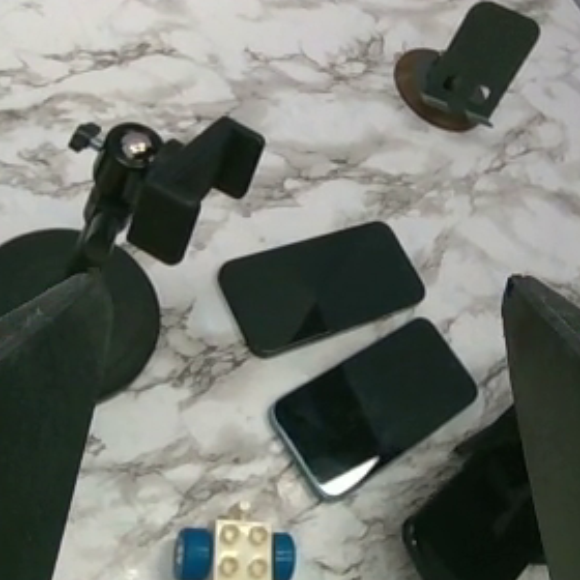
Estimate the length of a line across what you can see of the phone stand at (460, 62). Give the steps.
Actual size ≈ 11.9 cm
Endpoints: (427, 121), (494, 4)
Size in the image = √((494 - 427)² + (121 - 4)²) = 135 px
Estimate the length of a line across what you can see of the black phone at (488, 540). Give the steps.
Actual size ≈ 7.2 cm
Endpoints: (439, 491), (521, 573)
Size in the image = √((521 - 439)² + (573 - 491)²) = 116 px
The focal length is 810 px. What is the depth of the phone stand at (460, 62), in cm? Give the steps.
Distance = focal length × actual size / size in the image = 810 × 11.9 / 135 = 71.4 cm
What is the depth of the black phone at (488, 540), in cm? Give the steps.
Distance = focal length × actual size / size in the image = 810 × 7.2 / 116 = 50.3 cm
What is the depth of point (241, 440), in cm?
48.7
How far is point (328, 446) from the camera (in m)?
0.500
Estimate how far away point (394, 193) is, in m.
0.655
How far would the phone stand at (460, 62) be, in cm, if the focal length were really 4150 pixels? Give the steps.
Distance = focal length × actual size / size in the image = 4150 × 11.9 / 135 = 365.8 cm
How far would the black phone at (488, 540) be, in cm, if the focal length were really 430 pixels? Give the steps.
Distance = focal length × actual size / size in the image = 430 × 7.2 / 116 = 26.7 cm
